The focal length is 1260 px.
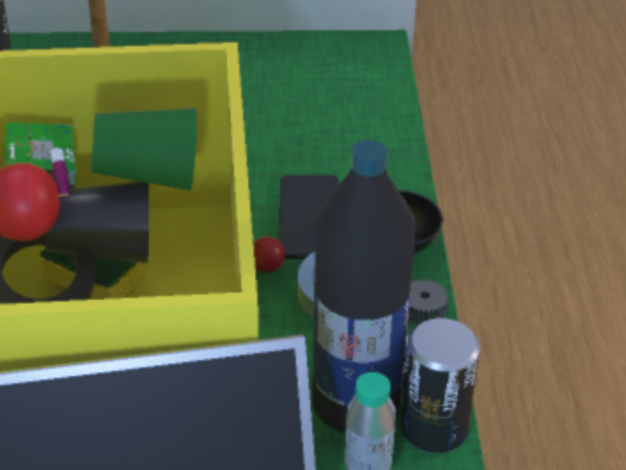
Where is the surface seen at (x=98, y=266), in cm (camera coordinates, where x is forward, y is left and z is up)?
(133.3, 22.8, -3.4)

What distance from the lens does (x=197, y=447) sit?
3.484 ft

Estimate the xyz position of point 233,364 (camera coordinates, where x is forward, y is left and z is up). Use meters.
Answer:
(1.053, 0.067, -0.108)

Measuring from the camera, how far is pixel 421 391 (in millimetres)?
1155

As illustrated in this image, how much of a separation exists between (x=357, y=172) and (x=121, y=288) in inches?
15.26

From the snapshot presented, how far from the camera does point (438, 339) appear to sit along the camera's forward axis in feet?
3.775

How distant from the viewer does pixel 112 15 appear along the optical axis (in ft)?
5.733

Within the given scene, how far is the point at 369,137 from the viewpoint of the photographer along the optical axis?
1585 millimetres

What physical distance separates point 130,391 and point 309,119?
2.133 feet

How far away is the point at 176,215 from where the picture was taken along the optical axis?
1460mm

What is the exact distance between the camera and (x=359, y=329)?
112.9 cm

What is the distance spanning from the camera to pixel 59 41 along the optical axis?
5.723 feet

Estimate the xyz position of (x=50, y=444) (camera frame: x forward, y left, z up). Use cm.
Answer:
(104.0, 21.6, -17.1)

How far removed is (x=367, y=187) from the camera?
3.467 feet
